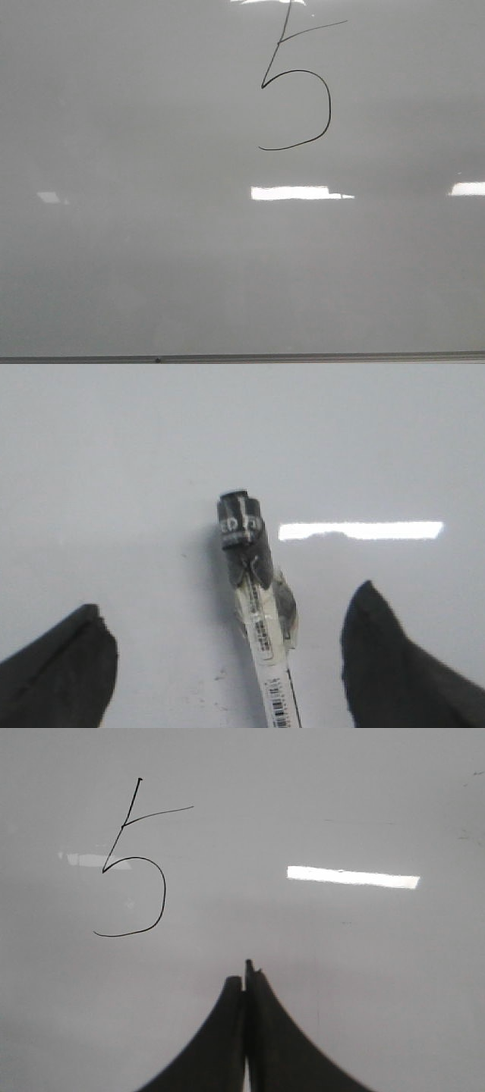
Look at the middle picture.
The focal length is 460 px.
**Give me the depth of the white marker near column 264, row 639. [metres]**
0.200 m

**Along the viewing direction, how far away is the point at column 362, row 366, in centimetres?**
23.7 cm

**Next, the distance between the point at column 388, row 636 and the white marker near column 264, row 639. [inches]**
4.3 in

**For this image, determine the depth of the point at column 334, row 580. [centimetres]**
23.0 cm

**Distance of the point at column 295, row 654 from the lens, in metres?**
0.228 m

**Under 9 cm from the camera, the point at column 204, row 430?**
no

